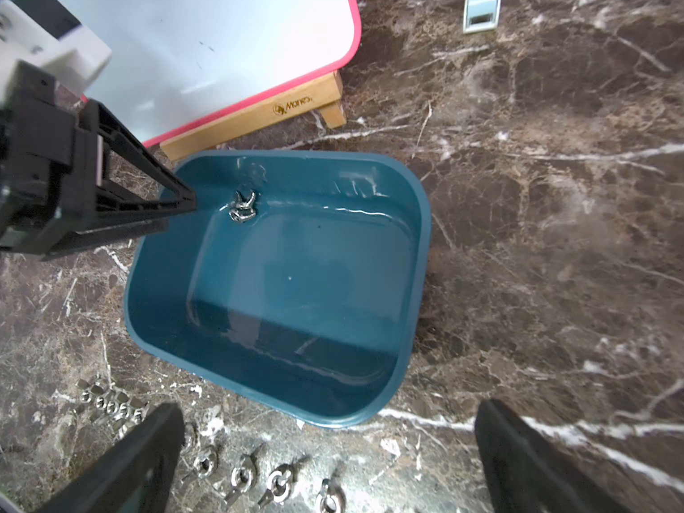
> Drag the whiteboard seen at <212, 44> horizontally toward the nearest side edge of the frame. Which of its sides is at the front, left or right?
Left.
> Between the whiteboard seen at <212, 44> and the image centre, which has the larger pixel x-coordinate, the centre or the object?
The centre.
